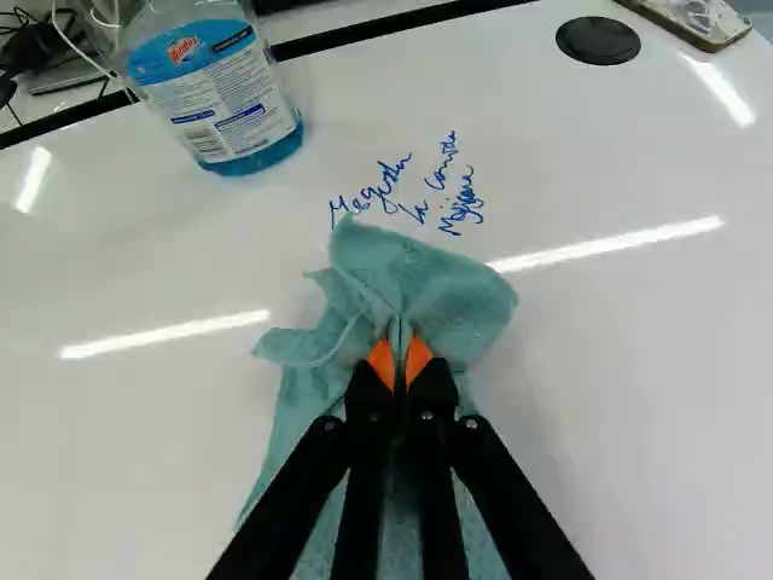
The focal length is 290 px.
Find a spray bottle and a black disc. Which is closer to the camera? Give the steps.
Spray bottle: at (224, 103), depth ~ 22.9 cm
Black disc: at (598, 40), depth ~ 31.1 cm
Comparison: 22.9 < 31.1
Answer: spray bottle
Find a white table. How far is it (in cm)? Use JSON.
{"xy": [628, 399], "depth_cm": 19.1}
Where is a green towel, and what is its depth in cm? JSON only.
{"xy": [423, 284], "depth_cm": 16.4}
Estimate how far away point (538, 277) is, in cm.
22.6
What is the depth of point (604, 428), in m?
0.186
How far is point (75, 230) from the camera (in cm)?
29.0
